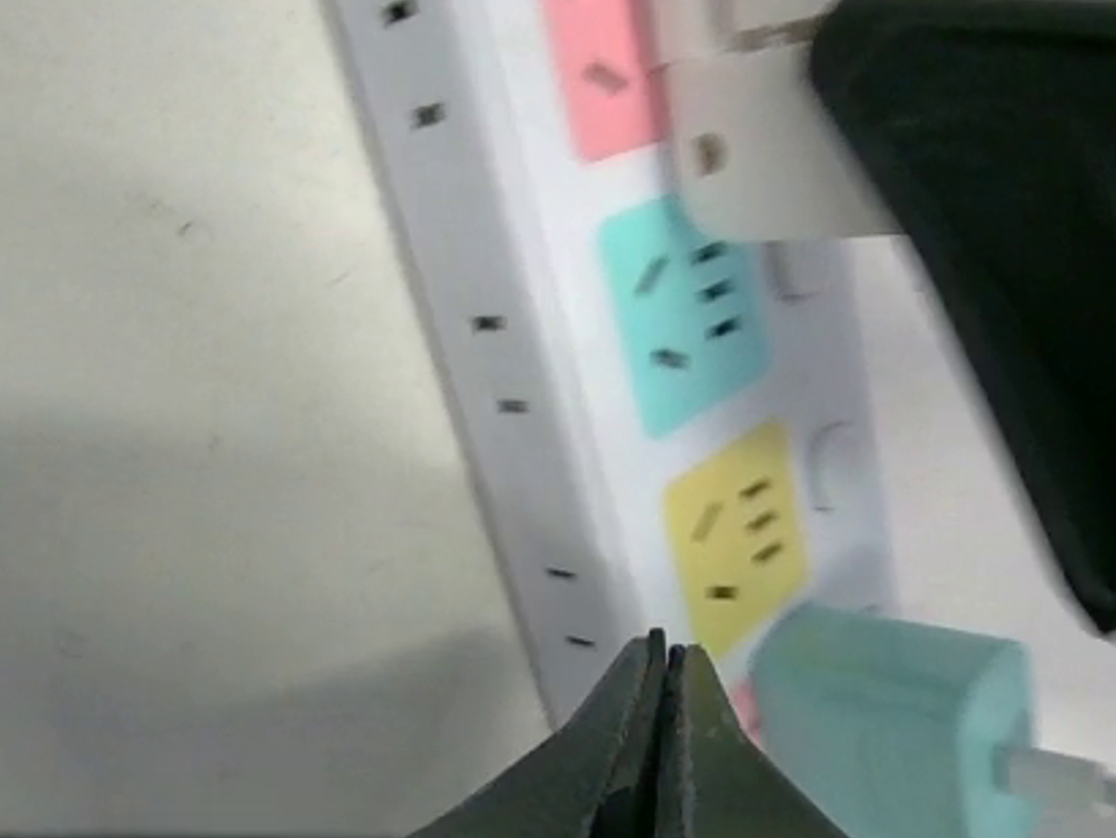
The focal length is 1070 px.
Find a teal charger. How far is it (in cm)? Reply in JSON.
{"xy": [893, 721], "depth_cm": 18.2}
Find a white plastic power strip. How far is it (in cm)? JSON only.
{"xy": [656, 380], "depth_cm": 16.4}
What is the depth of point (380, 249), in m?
0.16
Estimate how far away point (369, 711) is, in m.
0.17
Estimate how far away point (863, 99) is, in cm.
12.8
